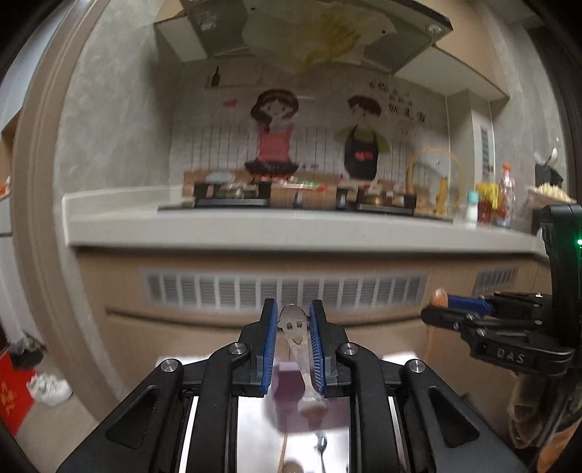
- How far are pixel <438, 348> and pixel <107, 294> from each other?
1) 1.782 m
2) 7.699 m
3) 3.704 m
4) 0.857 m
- 4) 0.857 m
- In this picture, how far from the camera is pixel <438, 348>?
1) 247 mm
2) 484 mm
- 2) 484 mm
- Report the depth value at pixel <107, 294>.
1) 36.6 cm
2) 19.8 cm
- 1) 36.6 cm
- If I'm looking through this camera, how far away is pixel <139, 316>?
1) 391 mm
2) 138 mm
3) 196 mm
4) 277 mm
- 1) 391 mm
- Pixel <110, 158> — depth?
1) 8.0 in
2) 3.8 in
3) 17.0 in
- 3) 17.0 in
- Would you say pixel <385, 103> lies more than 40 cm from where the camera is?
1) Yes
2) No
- 1) Yes
